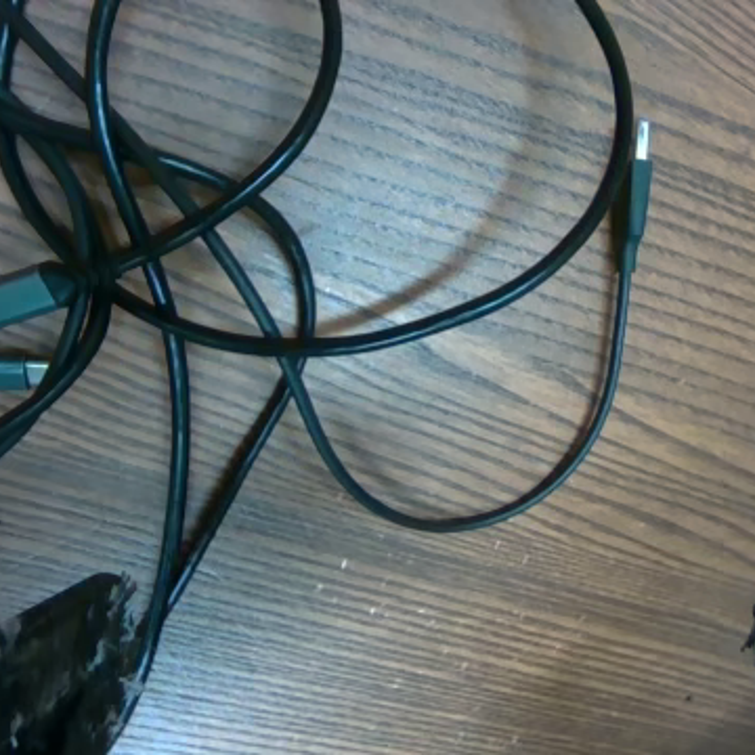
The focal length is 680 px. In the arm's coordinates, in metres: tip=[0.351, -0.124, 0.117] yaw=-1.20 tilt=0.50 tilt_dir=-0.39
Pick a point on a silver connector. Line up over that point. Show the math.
Silver connector: at (644, 124)
Where the gripper would land: (315, 449)
Error right in the picture ~ 0.115 m
Error up in the picture ~ 0.108 m
Picture right, in the arm's axes = (cos(yaw), sin(yaw)) = (cos(-1.20), sin(-1.20)) = (0.362, -0.932)
Picture up, in the arm's axes = (-sin(yaw), cos(yaw)) = (0.932, 0.362)
Move = error right * picture right + error up * picture up = 0.115 * (0.362, -0.932) + 0.108 * (0.932, 0.362) = (0.142, -0.068) m
New position = tip + move = (0.351, -0.124) + (0.142, -0.068) = (0.493, -0.192) m
Length of the move = sqrt(0.142**2 + (-0.068)**2) = 0.157 m
Lined up already (within 0.02 m)? 0.157 >= 0.02, so no
